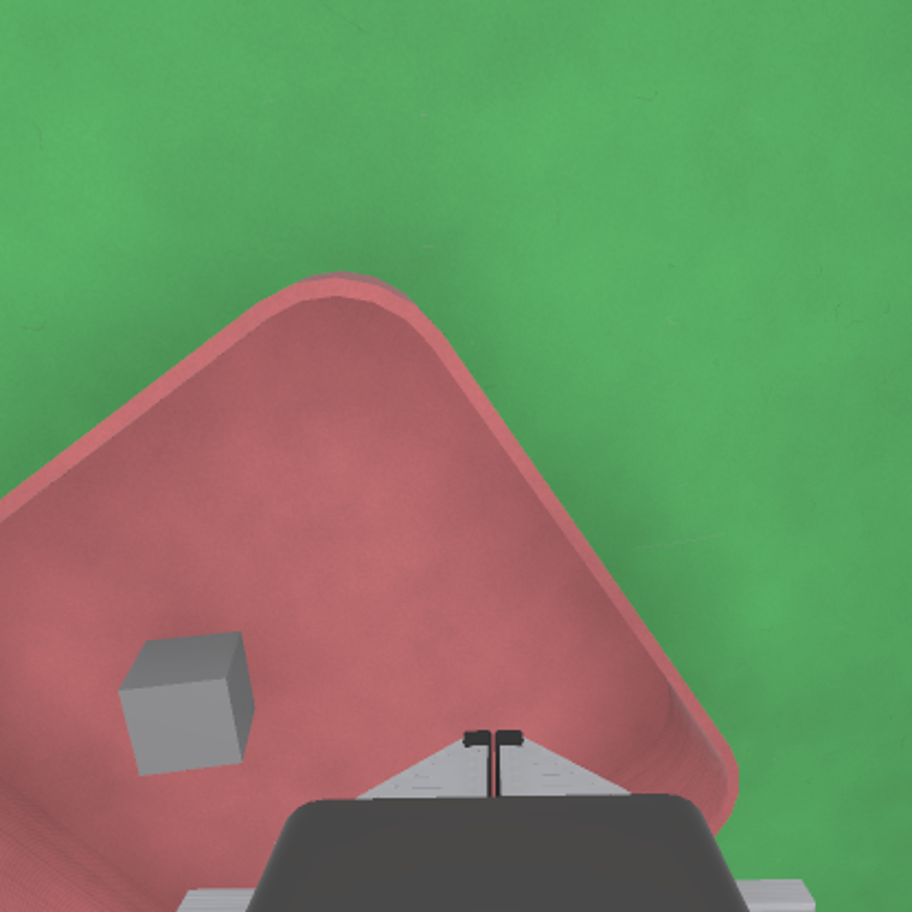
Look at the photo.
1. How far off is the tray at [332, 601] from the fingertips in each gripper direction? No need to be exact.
I'd say 4 cm to the left, 2 cm up and 5 cm forward.
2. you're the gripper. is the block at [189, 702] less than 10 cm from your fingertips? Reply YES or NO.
YES.
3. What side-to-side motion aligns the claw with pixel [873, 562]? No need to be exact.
Probably 12 cm to the right.
